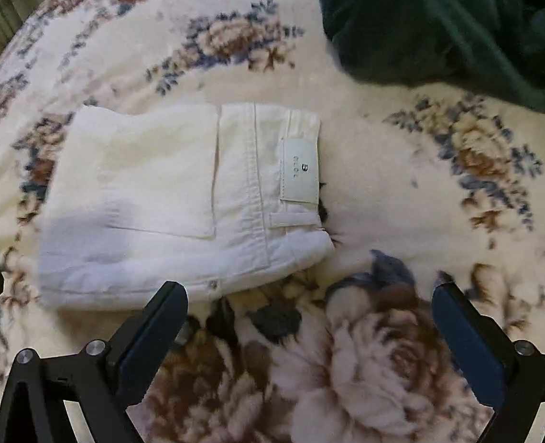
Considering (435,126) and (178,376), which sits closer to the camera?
(178,376)

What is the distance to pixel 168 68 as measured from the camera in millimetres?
476

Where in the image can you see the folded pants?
(177, 200)

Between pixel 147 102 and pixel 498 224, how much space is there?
594 millimetres

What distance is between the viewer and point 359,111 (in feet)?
1.268

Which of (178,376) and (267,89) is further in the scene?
(267,89)

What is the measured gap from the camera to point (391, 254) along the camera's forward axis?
31.8 cm

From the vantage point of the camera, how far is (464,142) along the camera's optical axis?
357 millimetres

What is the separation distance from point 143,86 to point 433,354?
61.9 centimetres

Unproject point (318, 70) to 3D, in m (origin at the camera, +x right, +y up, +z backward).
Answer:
(0.070, 0.244, -0.425)

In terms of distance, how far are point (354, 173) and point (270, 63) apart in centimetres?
25.4

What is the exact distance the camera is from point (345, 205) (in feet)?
1.113

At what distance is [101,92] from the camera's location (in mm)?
479

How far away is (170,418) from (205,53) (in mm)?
576

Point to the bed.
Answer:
(386,181)

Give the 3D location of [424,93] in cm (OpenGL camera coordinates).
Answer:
(24.0, 20.3, -39.0)

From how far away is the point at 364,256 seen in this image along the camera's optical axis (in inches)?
12.64

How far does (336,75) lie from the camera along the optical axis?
0.417m
